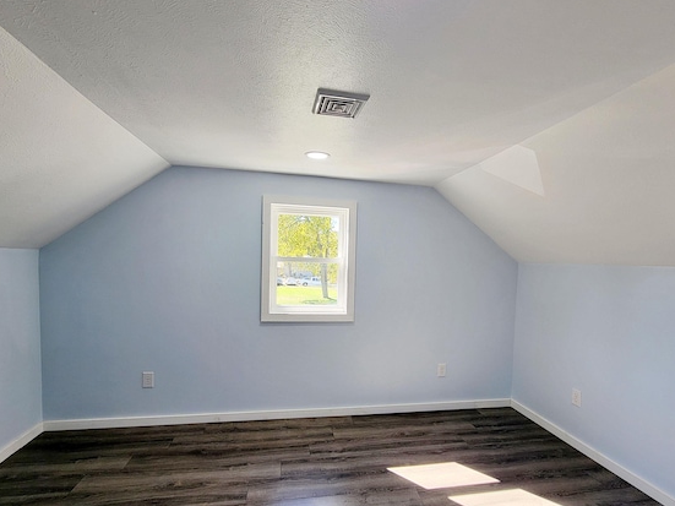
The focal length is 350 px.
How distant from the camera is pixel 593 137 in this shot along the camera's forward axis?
160 centimetres

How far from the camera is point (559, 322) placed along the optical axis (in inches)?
112

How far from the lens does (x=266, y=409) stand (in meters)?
2.97

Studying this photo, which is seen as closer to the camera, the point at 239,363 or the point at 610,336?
the point at 610,336

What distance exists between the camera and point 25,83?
1323 millimetres

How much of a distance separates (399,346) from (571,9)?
2675mm

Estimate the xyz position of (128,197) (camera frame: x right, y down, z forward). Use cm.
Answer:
(-163, -42, 279)

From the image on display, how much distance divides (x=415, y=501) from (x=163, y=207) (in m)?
2.71

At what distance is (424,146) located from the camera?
2.12 metres

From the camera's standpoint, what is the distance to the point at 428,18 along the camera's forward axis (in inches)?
40.7

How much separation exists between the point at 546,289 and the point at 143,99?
321cm

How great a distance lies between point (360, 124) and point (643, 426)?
8.42 feet

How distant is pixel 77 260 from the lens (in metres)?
2.73

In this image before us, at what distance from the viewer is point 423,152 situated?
2233mm

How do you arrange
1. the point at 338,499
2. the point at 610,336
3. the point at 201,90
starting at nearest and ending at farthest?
the point at 201,90
the point at 338,499
the point at 610,336

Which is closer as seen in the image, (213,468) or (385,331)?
(213,468)

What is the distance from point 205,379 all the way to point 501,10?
3.00 meters

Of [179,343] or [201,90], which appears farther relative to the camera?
[179,343]

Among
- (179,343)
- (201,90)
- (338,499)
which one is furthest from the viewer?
(179,343)

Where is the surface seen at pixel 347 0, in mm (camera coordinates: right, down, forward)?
(29, -690, 979)

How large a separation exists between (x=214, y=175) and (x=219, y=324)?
1.21m

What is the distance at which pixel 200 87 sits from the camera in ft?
4.95

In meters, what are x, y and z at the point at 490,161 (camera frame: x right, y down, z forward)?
(1.01, -0.60, 2.30)
